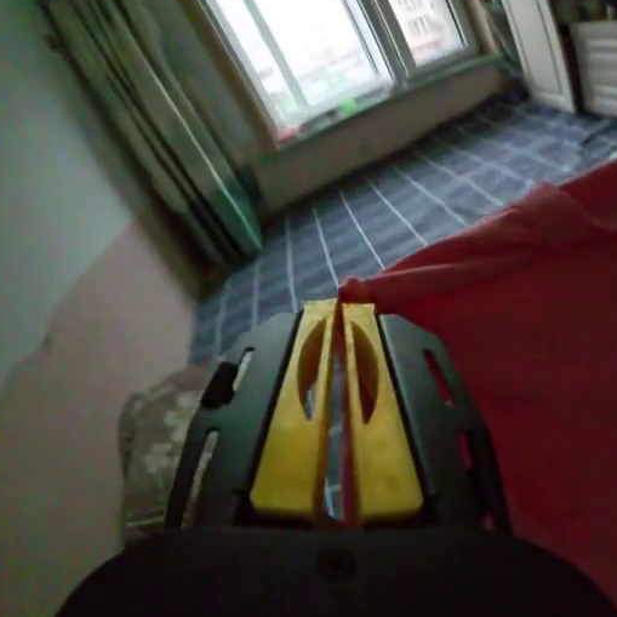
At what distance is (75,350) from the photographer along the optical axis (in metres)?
0.89

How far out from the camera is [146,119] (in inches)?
57.30

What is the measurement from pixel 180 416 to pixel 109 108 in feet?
5.12

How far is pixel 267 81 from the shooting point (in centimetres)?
175.4

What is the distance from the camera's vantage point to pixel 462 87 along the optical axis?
5.504 feet

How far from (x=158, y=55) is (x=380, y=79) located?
1300 mm

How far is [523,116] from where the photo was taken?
1.53m

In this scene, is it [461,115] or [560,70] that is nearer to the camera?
[560,70]

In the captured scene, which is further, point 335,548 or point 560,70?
point 560,70

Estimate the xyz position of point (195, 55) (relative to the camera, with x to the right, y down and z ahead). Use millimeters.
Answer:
(-640, -1339, 1479)

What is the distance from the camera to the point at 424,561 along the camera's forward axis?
4.5 cm

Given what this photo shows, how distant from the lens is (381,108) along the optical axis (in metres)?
1.72

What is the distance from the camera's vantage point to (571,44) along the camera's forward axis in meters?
1.03

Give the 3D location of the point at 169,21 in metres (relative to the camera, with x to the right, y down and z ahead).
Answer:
(-0.793, -1.511, 1.352)

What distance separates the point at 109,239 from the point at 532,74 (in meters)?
2.33

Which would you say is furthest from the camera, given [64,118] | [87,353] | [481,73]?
[481,73]

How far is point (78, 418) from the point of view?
30.73 inches

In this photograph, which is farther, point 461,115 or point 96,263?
point 461,115

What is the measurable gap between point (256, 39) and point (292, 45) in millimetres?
220

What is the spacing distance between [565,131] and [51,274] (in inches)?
88.04

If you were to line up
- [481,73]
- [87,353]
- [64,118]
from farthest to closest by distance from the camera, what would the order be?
[481,73]
[64,118]
[87,353]

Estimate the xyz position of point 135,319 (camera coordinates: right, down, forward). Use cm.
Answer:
(-65.8, 4.2, 120.9)

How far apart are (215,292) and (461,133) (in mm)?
1672
